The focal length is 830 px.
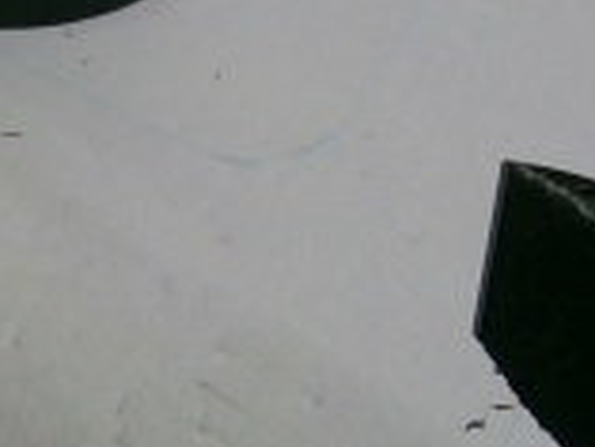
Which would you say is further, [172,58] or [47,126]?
[172,58]

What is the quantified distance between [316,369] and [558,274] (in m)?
0.10

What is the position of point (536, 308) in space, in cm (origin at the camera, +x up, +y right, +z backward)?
(-1.1, 2.9, -10.9)

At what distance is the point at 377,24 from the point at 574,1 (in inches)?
3.12

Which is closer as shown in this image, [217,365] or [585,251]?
[585,251]

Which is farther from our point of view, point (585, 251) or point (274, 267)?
point (274, 267)

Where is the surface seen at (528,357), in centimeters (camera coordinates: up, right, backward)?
(-1.7, 2.8, -11.1)

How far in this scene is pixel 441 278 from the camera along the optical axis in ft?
0.72

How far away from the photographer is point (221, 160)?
0.752 feet

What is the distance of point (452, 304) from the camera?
215 mm

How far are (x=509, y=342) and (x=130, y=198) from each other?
0.12m

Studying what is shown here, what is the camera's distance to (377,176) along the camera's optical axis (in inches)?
9.42

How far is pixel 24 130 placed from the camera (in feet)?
0.72

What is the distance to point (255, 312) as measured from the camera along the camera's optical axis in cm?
19.9

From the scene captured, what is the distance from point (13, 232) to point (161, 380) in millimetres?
54

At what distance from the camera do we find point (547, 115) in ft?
0.90

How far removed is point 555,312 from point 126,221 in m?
0.13

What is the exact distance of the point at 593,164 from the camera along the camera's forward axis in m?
0.26

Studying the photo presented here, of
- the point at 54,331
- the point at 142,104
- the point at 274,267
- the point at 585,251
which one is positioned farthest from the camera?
the point at 142,104

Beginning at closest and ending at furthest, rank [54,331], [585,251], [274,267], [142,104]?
[585,251] → [54,331] → [274,267] → [142,104]

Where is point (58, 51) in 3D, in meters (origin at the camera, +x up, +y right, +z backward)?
(0.053, -0.072, -0.243)

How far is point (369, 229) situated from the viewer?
225mm
